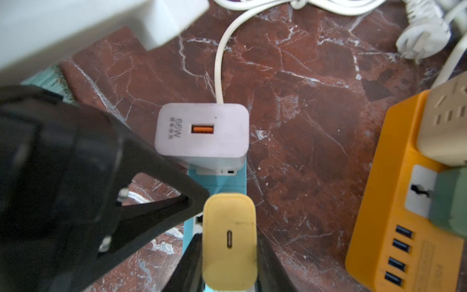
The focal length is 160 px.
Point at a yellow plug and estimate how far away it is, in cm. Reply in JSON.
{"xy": [229, 213], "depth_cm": 8.5}
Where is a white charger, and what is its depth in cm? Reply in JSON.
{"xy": [202, 132], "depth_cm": 8.9}
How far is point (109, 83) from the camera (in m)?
0.193
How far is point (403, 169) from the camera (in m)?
0.126
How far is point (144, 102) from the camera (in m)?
0.185
